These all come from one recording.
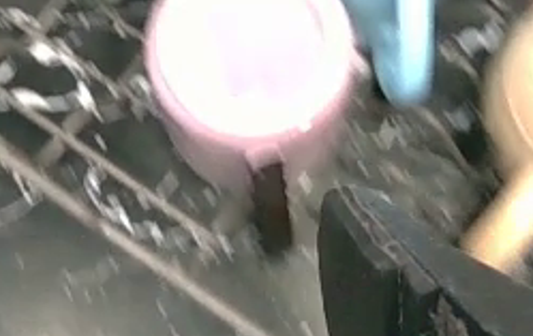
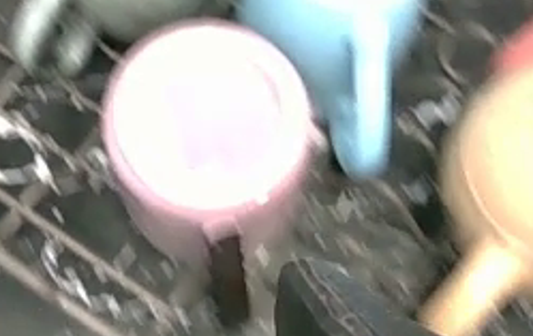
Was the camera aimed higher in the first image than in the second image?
No
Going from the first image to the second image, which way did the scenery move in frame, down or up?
Down
